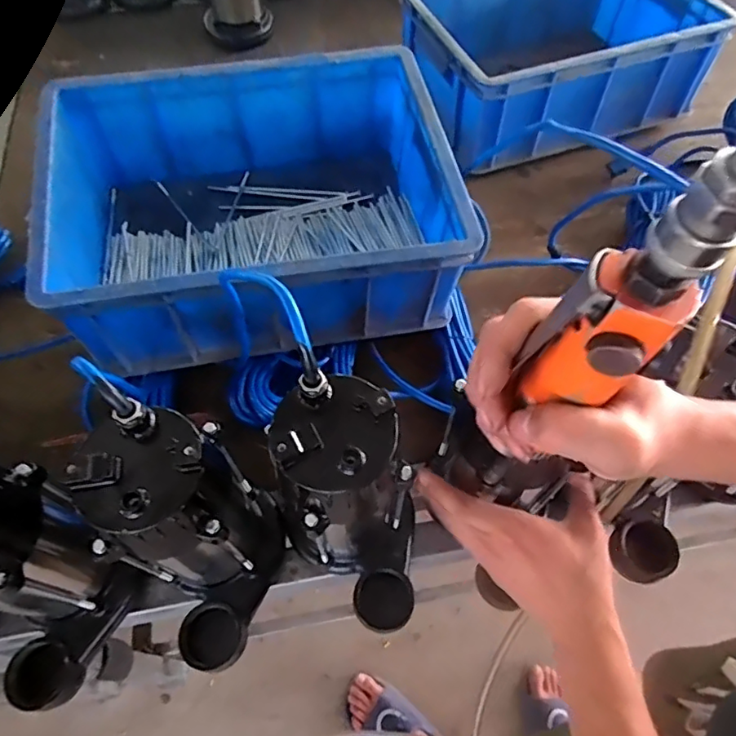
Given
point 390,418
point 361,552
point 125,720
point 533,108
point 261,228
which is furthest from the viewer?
point 125,720

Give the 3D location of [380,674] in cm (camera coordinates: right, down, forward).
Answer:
(2.7, 65.7, 118.5)

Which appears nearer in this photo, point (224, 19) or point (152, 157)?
point (152, 157)

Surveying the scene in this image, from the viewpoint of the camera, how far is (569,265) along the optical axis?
69.4 centimetres

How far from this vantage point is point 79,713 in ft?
3.860

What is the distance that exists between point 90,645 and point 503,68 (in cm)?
100.3

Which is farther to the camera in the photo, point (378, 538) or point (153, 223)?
point (153, 223)

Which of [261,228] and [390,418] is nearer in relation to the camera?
[390,418]

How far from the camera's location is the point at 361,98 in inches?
26.68

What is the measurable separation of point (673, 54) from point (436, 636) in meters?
1.180

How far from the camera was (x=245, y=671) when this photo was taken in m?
1.230

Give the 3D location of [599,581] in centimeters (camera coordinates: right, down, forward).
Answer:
(16.7, 15.4, 39.8)

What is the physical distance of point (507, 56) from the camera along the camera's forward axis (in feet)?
3.144

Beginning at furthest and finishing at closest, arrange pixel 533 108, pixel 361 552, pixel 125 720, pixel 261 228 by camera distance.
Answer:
pixel 125 720 > pixel 533 108 > pixel 261 228 > pixel 361 552

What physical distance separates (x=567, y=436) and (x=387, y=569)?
0.318m

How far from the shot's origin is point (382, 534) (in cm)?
51.3

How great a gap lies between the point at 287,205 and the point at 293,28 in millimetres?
547

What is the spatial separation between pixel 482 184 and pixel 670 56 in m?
0.296

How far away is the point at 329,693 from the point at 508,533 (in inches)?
37.79

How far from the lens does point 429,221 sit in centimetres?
62.2

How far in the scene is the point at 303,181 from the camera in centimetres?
72.2

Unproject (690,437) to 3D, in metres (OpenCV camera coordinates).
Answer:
(0.159, 0.034, 0.273)

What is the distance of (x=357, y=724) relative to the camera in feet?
3.709
